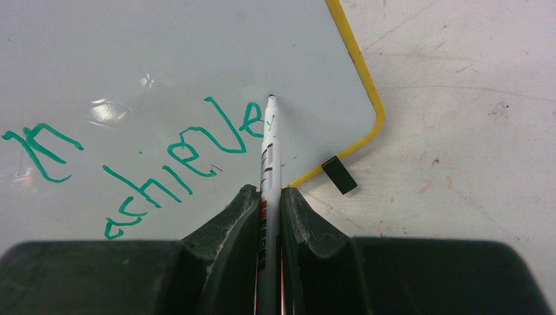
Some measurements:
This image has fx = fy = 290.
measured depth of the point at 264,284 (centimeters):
9.8
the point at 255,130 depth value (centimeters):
15.3
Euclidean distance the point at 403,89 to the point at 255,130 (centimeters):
13.7
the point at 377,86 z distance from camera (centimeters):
23.0
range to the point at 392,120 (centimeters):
22.1
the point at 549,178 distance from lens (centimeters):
18.0
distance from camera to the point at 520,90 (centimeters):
19.5
